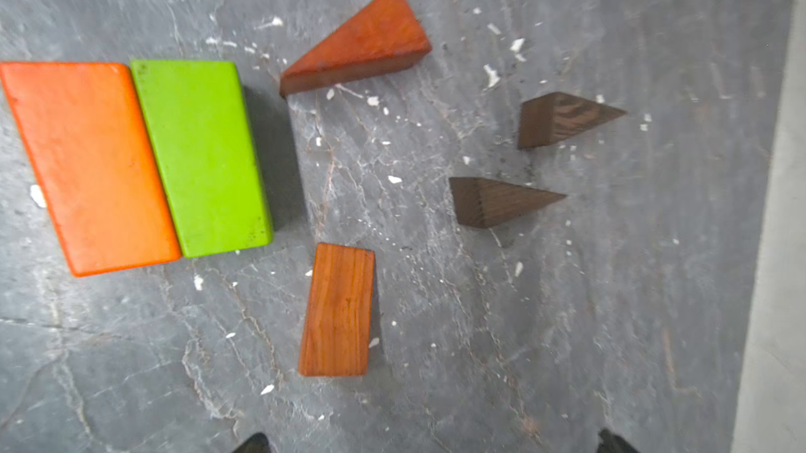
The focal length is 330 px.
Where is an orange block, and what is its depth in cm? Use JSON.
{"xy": [338, 308], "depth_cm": 15.8}
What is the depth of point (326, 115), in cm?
15.3
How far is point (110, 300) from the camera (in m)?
0.131
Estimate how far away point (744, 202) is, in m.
0.335
